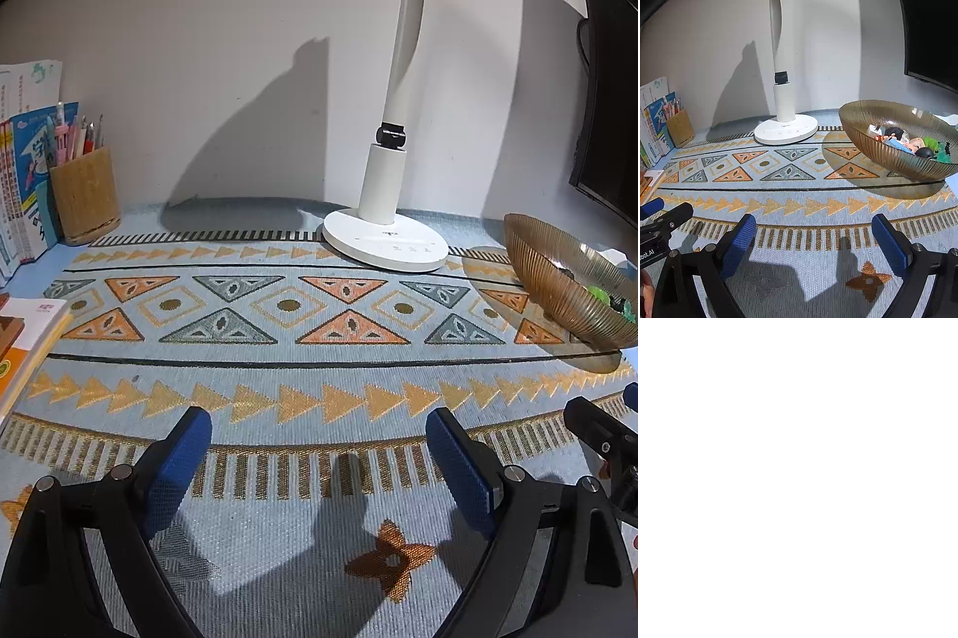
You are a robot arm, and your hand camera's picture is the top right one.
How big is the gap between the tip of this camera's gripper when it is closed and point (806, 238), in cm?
4.1

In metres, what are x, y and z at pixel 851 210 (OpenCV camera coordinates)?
(0.062, 0.062, 0.166)

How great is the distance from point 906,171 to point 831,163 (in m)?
0.124

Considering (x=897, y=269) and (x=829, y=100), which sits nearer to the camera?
(x=897, y=269)

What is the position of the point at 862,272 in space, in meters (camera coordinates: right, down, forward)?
(0.058, 0.106, 0.102)

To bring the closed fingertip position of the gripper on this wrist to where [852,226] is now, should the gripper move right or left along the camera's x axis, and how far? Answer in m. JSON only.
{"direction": "right", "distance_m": 0.047}

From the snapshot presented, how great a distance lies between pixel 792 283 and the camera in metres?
0.104

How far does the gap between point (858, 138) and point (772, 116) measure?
1.099 ft

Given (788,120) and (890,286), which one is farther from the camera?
(788,120)

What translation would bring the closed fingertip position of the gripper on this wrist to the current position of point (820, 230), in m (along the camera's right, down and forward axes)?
(0.010, 0.029, 0.026)

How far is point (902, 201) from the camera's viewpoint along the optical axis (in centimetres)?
16.2

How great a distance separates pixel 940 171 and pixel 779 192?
0.215 m

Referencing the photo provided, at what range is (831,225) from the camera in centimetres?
15.3

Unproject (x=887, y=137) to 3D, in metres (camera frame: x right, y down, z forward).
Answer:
(0.161, -0.042, 0.240)

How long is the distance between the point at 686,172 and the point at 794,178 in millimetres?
267

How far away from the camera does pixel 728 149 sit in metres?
0.342

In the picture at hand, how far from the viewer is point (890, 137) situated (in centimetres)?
23.9

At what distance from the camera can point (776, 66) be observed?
31.2cm

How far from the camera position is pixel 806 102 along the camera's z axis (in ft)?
1.406

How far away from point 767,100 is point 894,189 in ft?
1.349

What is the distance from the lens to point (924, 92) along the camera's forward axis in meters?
0.330

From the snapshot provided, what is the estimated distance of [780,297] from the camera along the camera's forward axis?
9.2 centimetres

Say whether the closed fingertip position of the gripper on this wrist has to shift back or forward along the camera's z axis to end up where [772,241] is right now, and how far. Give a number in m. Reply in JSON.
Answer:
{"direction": "forward", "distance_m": 0.020}

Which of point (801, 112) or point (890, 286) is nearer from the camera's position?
point (890, 286)

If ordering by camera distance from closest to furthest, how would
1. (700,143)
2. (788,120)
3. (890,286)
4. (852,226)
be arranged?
(890,286) → (852,226) → (788,120) → (700,143)

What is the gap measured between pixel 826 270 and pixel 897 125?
0.368 m

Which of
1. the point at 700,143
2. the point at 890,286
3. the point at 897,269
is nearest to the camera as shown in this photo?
the point at 897,269
